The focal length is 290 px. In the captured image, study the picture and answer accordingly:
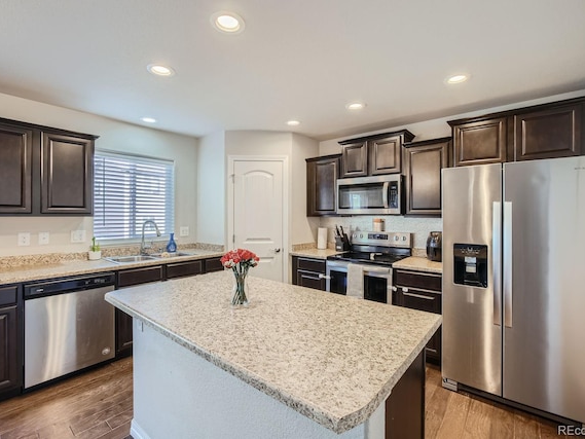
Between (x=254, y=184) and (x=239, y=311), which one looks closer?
(x=239, y=311)

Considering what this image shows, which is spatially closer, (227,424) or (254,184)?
(227,424)

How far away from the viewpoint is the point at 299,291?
6.23 feet

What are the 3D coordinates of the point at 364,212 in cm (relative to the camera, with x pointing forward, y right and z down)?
(353, 87, -9)

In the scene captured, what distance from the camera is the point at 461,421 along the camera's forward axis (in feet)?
6.71

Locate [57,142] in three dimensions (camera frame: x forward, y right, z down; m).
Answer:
(2.71, -2.17, -0.71)

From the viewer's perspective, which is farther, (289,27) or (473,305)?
(473,305)

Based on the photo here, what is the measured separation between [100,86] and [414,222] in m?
3.43

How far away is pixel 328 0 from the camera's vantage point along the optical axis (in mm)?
1484

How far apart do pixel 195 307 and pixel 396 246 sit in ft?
8.73

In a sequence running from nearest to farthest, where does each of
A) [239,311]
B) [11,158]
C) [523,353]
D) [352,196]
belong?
[239,311], [523,353], [11,158], [352,196]

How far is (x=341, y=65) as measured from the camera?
2.12 meters

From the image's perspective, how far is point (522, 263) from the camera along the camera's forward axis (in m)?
2.09

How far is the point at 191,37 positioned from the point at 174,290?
1.59 meters

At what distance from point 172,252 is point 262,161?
1639 mm

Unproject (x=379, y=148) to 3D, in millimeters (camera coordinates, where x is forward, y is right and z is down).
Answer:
(3407, 1025, -830)

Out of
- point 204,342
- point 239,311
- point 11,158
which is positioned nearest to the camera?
point 204,342

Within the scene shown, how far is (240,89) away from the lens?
255cm

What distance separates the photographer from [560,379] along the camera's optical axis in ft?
6.42

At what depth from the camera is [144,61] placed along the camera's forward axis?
208 centimetres

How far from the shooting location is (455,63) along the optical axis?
208 centimetres

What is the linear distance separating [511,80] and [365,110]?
123 cm

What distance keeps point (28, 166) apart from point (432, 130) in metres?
4.02
